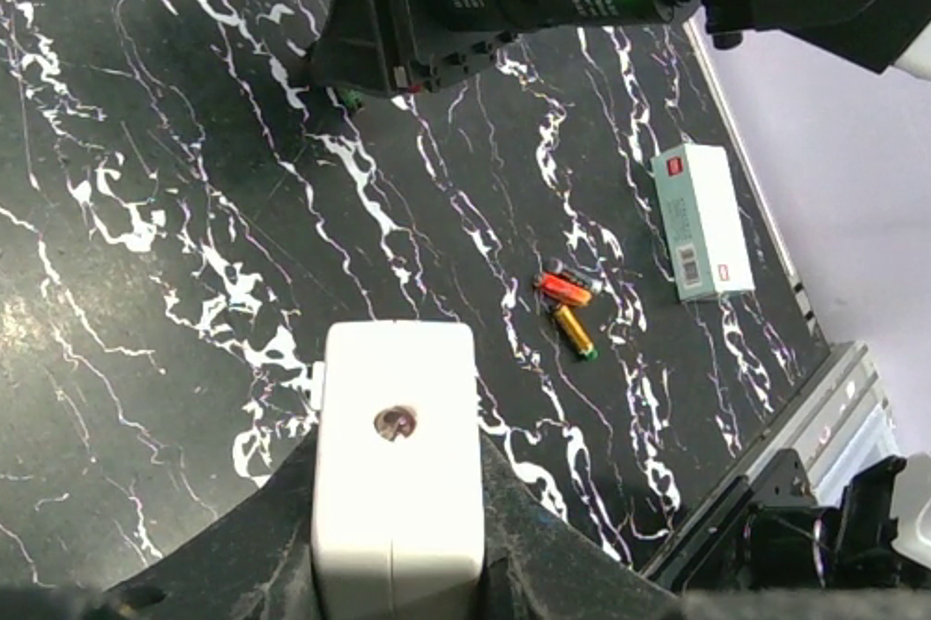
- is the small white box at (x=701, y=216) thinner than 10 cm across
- Yes.
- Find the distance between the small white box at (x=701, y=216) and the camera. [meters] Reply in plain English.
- The estimated depth of the small white box at (x=701, y=216) from the camera is 0.585 m.
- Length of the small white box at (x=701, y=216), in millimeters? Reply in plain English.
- The length of the small white box at (x=701, y=216) is about 114 mm.
